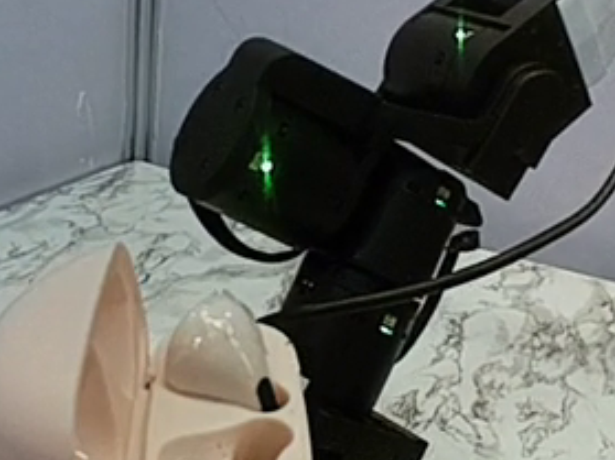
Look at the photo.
The image puts pixel (497, 381) at a depth of 56.0 cm.
The depth at pixel (382, 269) is 30.2 cm.
The distance between the lens and pixel (38, 335) is 8.0 cm.
